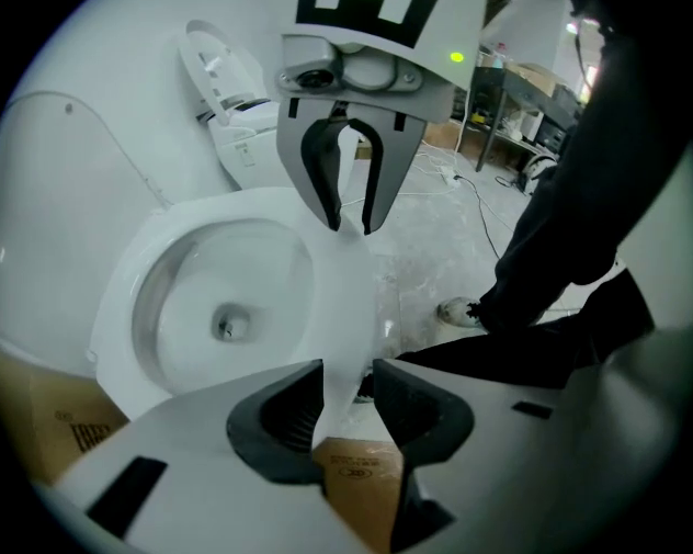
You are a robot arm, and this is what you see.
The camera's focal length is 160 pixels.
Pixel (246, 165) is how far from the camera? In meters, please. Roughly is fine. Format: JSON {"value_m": 0.58}
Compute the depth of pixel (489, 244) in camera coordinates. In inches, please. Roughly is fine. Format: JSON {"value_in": 26}
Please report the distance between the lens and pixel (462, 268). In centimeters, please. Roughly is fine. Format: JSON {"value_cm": 62}
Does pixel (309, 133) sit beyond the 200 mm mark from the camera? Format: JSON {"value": false}
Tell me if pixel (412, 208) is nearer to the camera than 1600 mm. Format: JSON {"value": true}
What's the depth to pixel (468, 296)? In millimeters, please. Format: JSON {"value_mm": 572}
